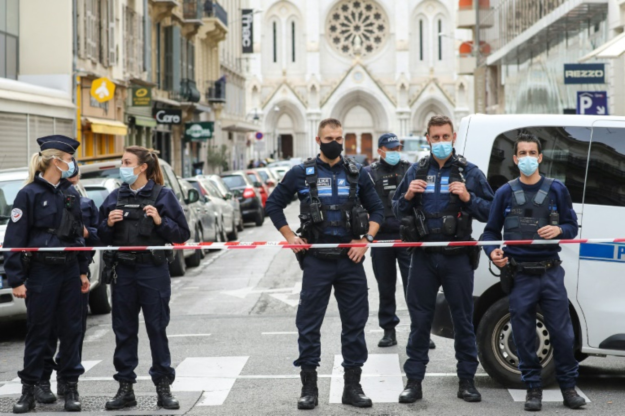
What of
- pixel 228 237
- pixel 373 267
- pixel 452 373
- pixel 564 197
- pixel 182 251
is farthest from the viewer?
pixel 228 237

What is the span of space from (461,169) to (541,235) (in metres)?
0.82

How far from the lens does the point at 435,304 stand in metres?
7.79

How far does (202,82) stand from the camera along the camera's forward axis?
5222cm

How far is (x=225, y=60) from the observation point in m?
61.2

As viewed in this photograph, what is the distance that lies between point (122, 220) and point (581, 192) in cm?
335

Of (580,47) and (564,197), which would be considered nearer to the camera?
(564,197)

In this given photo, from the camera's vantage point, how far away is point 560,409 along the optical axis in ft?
23.8

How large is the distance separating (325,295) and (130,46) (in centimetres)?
2931

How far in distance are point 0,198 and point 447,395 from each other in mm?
6225

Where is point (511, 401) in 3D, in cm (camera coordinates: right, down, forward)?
(141, 137, 753)

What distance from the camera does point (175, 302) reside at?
14.3 meters

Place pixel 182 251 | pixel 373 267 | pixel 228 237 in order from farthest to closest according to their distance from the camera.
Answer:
pixel 228 237 → pixel 182 251 → pixel 373 267

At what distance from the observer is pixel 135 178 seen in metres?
7.55

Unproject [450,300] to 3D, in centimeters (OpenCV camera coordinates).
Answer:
(99, 66, 763)

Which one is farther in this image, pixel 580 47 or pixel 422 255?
pixel 580 47

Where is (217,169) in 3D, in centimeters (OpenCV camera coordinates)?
(-501, -201, 5594)

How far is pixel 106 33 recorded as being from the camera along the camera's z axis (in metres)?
32.0

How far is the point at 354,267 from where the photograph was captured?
7578 mm

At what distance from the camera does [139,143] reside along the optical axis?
38281mm

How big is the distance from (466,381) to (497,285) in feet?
3.04

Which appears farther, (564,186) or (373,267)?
(373,267)

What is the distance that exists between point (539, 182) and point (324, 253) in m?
1.57
